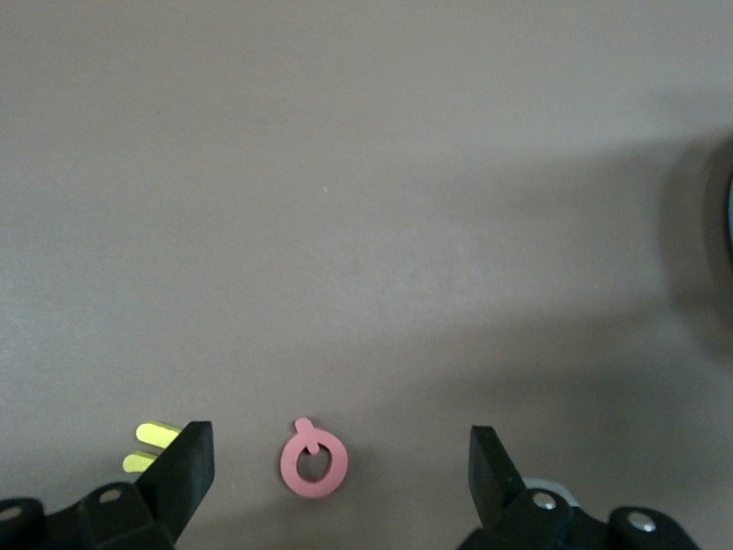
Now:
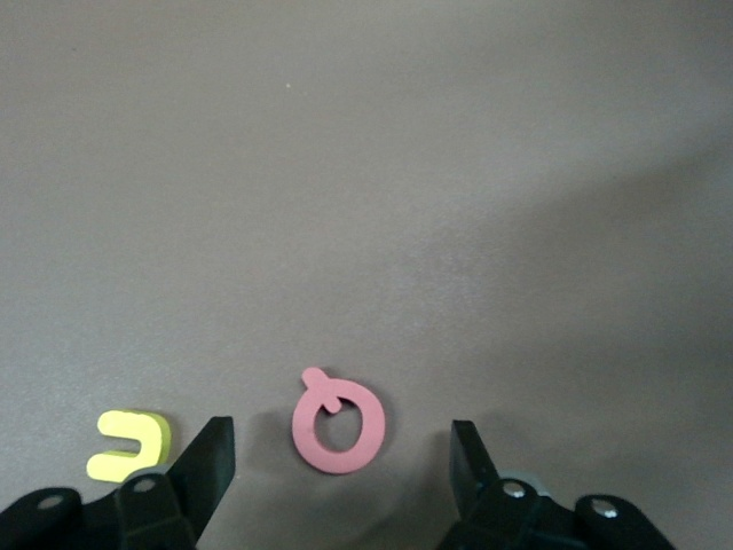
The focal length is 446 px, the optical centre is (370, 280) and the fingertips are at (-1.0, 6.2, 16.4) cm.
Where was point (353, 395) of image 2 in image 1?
[328, 443]
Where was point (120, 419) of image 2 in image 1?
[154, 431]
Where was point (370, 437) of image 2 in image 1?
[335, 475]
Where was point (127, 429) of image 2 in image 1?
[159, 439]
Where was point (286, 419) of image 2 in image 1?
[276, 453]
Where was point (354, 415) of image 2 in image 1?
[326, 457]
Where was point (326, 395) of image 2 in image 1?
[310, 440]
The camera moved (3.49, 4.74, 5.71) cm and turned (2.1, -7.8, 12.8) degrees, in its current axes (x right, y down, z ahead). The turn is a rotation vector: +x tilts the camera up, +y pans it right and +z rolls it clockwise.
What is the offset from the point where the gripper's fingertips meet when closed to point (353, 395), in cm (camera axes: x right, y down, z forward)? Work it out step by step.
Match in image 1: (328, 443)
Lens distortion: small
With the camera's turn undone = (328, 443) rotated by (-2.1, 7.8, -12.8) degrees = (428, 461)
Shift in x = 428 - 353 = 75 px
Pixels from centre = 428 - 370 = 58 px
Depth = (focal length * move right - pixels from centre * move ahead) / shift = (446 * 3.49 - 58 * 5.71) / 75 = (1556.54 - 331.18) / 75 = 1225.36 / 75 = 16.3 cm
Right of the camera = (x - centre x) * depth / focal length = (353 - 370) * 16.3 / 446 = -0.6 cm
Down from the camera = (y - centre y) * depth / focal length = (395 - 280) * 16.3 / 446 = 4.2 cm
From the fingertips = (right, down, depth) - fingertips = (-0.6, 4.2, 16.3) - (-1.0, 6.2, 16.4) = (0.4, -2.0, -0.1) cm
Between the fingers? no
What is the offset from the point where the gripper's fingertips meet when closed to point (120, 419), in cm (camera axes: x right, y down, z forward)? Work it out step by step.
Match in image 1: (154, 431)
Lens distortion: small
With the camera's turn undone = (154, 431) rotated by (-2.1, 7.8, -12.8) degrees = (260, 478)
Shift in x = 260 - 120 = 140 px
Pixels from centre = 260 - 370 = -110 px
Depth = (focal length * move right - pixels from centre * move ahead) / shift = (446 * 3.49 - (-110) * 5.71) / 140 = (1556.54 - (-628.1)) / 140 = 2184.64 / 140 = 15.6 cm
Right of the camera = (x - centre x) * depth / focal length = (120 - 370) * 15.6 / 446 = -8.7 cm
Down from the camera = (y - centre y) * depth / focal length = (419 - 280) * 15.6 / 446 = 4.9 cm
From the fingertips = (right, down, depth) - fingertips = (-8.7, 4.9, 15.6) - (-1.0, 6.2, 16.4) = (-7.7, -1.3, -0.8) cm
Between the fingers? no
